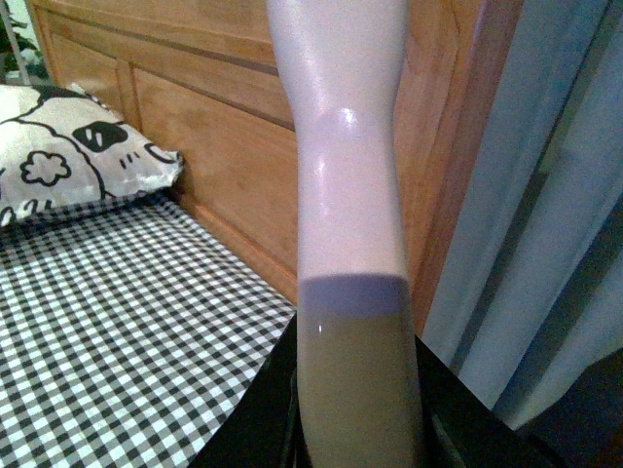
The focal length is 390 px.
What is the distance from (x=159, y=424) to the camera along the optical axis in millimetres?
402

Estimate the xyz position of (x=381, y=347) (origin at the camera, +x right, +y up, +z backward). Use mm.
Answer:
(12, -20, -70)

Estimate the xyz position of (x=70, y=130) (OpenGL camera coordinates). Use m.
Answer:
(-0.413, 0.185, -0.657)

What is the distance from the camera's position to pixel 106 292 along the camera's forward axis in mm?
572

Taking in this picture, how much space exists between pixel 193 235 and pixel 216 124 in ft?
0.732

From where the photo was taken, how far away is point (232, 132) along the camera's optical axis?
0.563 meters

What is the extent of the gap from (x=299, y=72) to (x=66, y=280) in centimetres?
62.7

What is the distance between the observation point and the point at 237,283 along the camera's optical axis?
2.003 feet

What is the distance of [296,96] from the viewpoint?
0.318 ft

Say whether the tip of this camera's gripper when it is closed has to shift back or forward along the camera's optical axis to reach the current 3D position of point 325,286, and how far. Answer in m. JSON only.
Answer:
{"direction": "back", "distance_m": 0.026}

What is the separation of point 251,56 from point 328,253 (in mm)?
459

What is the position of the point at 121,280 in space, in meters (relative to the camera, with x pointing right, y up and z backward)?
(-0.296, -0.065, -0.599)

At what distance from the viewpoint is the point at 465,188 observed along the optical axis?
0.360 metres

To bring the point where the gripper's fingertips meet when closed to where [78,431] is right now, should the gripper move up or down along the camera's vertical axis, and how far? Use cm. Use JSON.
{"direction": "down", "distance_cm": 17.5}

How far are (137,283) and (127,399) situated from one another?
213 mm

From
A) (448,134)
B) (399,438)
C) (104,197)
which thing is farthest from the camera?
(104,197)

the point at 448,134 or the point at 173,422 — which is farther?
the point at 173,422

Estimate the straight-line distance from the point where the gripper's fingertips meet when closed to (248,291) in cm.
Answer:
50.8

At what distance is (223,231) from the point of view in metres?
0.658

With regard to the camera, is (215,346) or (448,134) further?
(215,346)

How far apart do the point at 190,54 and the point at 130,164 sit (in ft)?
0.753

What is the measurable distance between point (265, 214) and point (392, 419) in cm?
49.3

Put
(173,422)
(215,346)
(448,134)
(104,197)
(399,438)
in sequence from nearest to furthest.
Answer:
(399,438) < (448,134) < (173,422) < (215,346) < (104,197)

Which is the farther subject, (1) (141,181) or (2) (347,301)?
(1) (141,181)

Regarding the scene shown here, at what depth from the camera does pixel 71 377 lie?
445mm

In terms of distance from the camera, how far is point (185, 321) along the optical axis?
531mm

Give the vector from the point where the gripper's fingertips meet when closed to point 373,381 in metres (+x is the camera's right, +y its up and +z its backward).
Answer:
(0.003, -0.003, 0.033)
